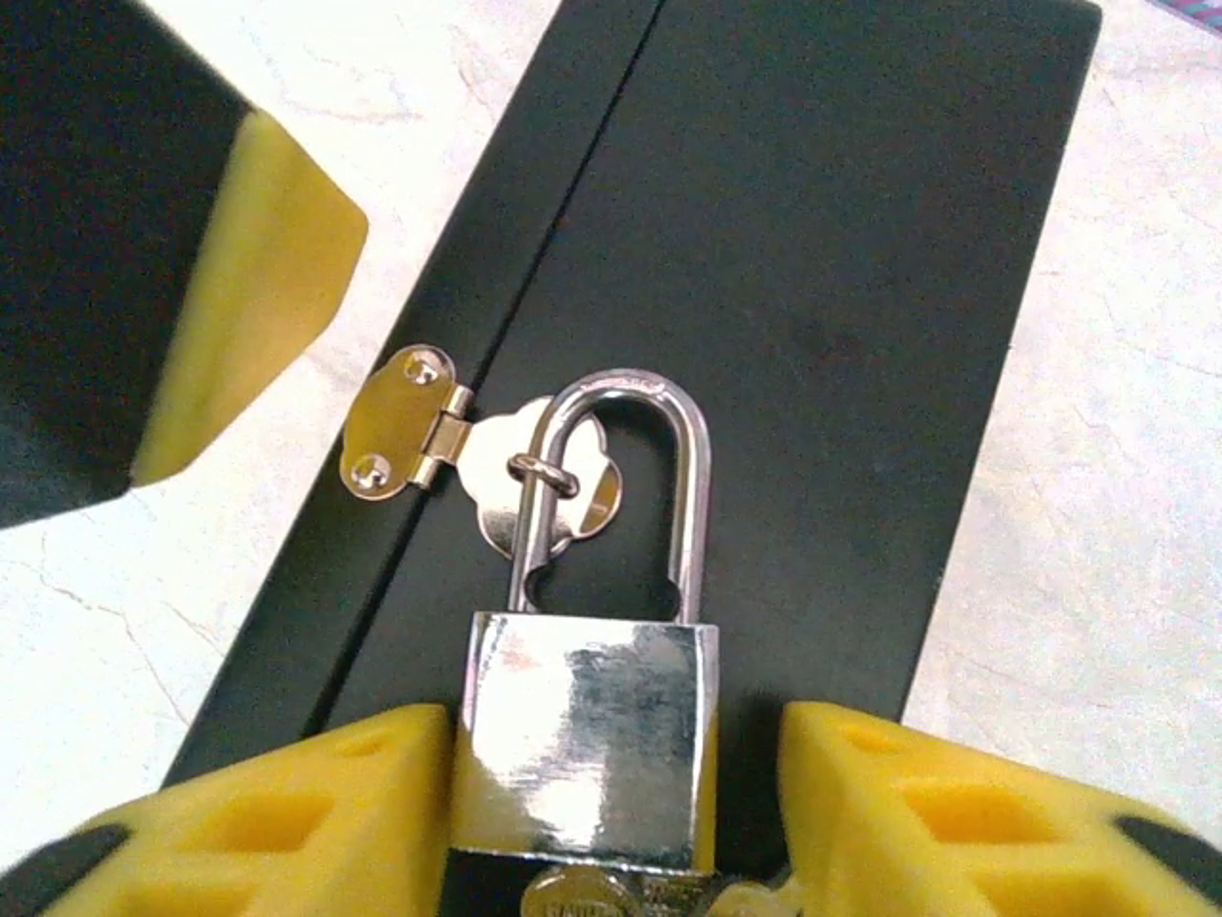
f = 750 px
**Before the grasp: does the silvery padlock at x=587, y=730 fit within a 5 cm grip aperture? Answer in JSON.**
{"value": true}

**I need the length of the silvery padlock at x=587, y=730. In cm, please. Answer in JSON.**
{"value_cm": 5.7}

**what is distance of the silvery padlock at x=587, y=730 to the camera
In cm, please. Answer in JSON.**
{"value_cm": 8.1}

